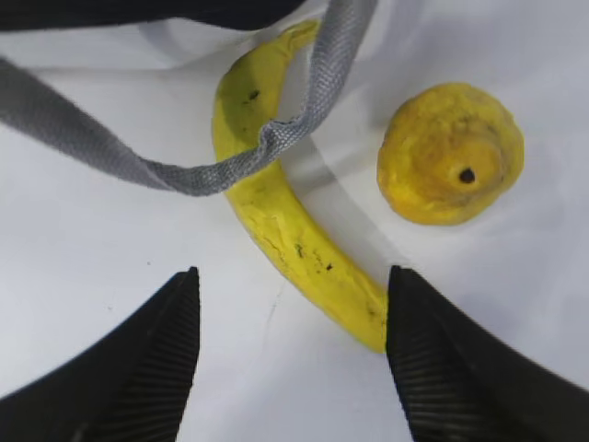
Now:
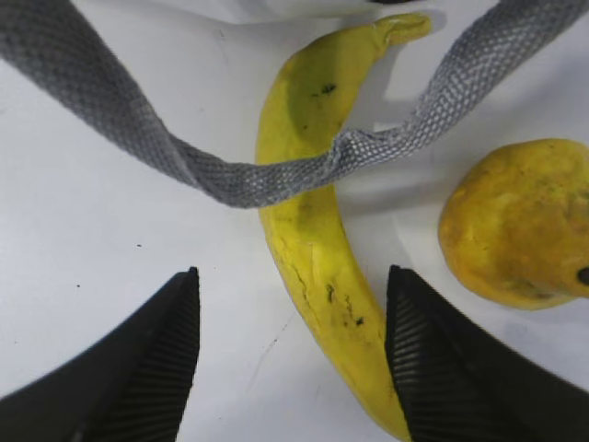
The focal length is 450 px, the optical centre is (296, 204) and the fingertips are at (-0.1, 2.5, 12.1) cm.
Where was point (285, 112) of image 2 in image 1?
[226, 122]
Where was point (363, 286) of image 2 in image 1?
[325, 239]
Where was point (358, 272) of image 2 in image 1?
[319, 229]
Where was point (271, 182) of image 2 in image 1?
[222, 174]
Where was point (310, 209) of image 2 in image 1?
[264, 190]
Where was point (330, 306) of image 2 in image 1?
[302, 260]
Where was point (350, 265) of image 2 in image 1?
[310, 225]
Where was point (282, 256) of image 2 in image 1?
[255, 232]
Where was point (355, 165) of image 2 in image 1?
[281, 147]
